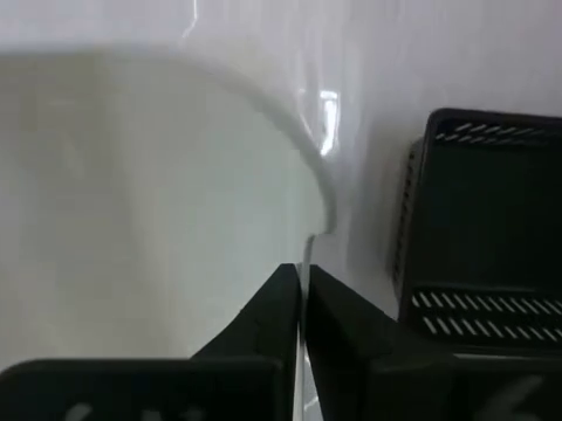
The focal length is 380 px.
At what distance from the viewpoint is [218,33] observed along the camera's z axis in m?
0.202

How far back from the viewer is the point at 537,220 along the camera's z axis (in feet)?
0.770

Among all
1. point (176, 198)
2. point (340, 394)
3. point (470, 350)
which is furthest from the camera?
point (176, 198)

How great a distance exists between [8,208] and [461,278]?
0.907 feet

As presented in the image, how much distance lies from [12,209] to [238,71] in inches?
6.05

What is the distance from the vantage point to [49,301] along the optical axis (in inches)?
8.89

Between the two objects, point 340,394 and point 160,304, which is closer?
point 340,394

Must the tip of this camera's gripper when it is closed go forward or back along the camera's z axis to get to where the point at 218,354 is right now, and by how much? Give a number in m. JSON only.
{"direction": "back", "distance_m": 0.053}

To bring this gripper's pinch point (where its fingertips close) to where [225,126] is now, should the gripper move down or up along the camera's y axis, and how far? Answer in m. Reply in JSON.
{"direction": "up", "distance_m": 0.067}

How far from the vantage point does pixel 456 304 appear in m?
0.222

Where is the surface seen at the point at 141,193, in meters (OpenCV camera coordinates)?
(-0.081, -0.010, 0.215)

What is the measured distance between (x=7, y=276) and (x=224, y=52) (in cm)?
18.6

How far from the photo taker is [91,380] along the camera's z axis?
3.4 cm

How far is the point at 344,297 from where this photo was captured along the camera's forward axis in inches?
3.22

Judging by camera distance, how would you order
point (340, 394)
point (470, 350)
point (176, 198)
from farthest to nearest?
point (176, 198) → point (470, 350) → point (340, 394)

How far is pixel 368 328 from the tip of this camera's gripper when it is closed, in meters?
0.043

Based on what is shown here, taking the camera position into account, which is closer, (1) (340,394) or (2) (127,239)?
(1) (340,394)

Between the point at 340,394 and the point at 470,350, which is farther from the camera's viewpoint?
the point at 470,350

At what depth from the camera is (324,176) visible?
0.222 metres

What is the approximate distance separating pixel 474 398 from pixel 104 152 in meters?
0.216

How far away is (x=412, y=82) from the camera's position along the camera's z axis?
0.703ft

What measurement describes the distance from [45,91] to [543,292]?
12.65 inches

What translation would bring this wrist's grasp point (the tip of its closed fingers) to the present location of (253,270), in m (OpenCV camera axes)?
(-0.022, 0.016, 0.119)

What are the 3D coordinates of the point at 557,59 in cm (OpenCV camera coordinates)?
(15.4, -8.5, 21.7)

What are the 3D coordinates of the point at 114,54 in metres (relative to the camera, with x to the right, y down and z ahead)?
(-0.090, -0.085, 0.201)

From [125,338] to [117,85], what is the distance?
0.152 metres

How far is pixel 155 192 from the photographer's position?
8.46 inches
